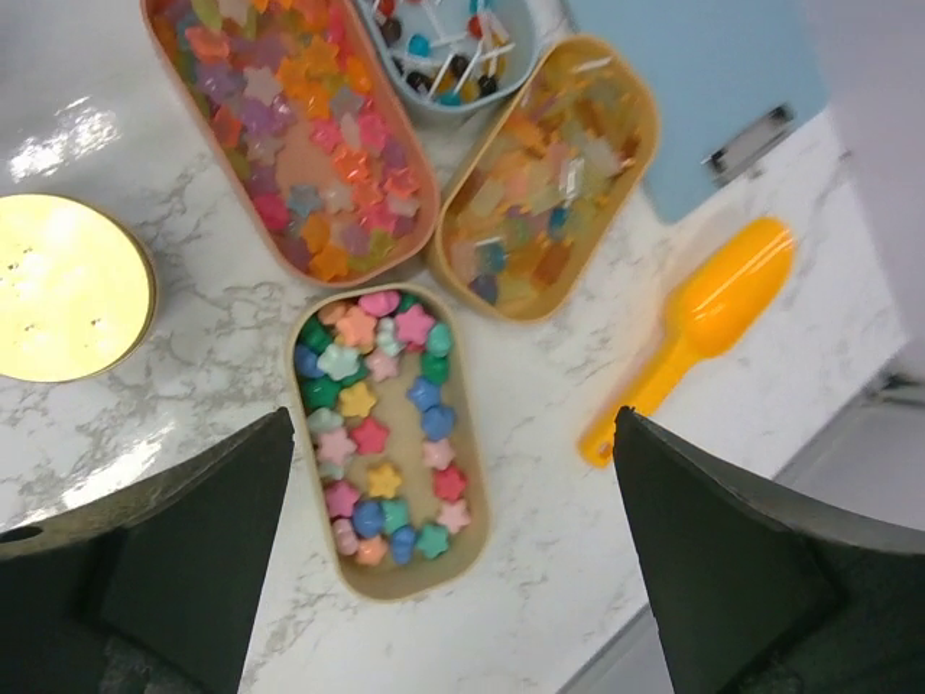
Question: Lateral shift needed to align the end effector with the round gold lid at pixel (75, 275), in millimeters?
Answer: The TCP must translate sideways to align with the round gold lid at pixel (75, 275), by 167 mm to the left.

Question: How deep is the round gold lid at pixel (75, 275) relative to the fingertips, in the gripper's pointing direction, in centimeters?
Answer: The axial distance from the jaws to the round gold lid at pixel (75, 275) is 10.5 cm.

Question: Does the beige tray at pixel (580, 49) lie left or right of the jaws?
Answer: From the hand's current position, the beige tray at pixel (580, 49) is to the right.

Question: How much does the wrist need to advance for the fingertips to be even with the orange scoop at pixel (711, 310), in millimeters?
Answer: The orange scoop at pixel (711, 310) lies ahead of the gripper tips, along the gripper axis, by 206 mm.

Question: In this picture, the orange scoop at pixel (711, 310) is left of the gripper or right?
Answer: In this image, the orange scoop at pixel (711, 310) sits on the gripper's right.

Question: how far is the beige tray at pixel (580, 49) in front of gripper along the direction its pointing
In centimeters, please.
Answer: Projected onto the approach axis, the distance from the fingertips to the beige tray at pixel (580, 49) comes to 29.8 cm.

